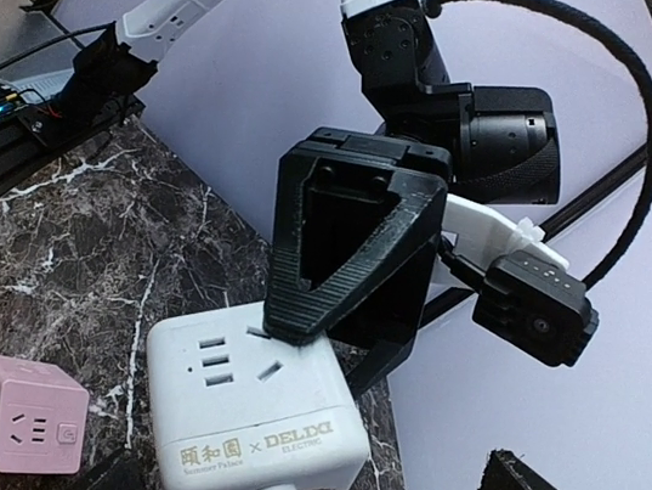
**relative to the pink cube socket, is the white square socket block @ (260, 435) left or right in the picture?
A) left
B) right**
B

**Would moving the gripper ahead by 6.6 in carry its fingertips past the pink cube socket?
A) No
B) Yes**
B

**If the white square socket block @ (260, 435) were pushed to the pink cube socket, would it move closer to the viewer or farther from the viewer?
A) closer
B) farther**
B

